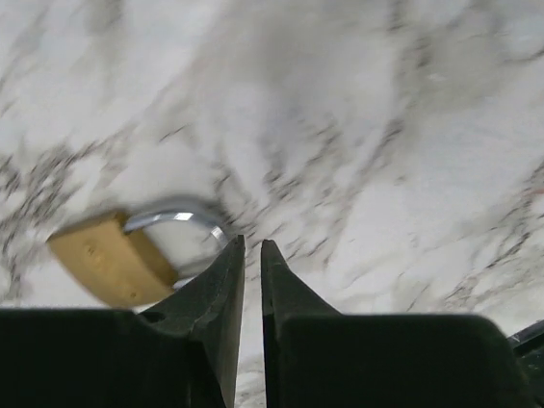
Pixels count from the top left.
Operator: Please tell me the depth of the spot at pixel (169, 138) as seen from the camera. Use mm.
Robot: 177
Operator: Which lies at the greater depth: the spot at pixel (375, 127) or the spot at pixel (508, 253)?
Robot: spot at pixel (508, 253)
Operator: Verify: the spot at pixel (250, 276) has smaller depth from the camera than the spot at pixel (82, 88).
Robot: No
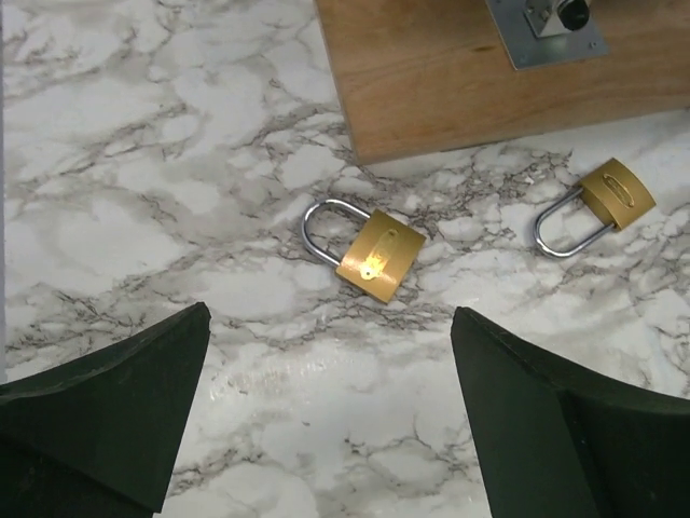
Operator: Please tell me the depth of the spot at pixel (50, 190) as seen from the camera. Use mm.
Robot: 365
Operator: Which lies at the greater depth: the spot at pixel (287, 324) or the spot at pixel (661, 175)?
Robot: spot at pixel (661, 175)
Operator: Verify: the spot at pixel (291, 160) has smaller depth from the camera than the spot at pixel (443, 488).
Robot: No
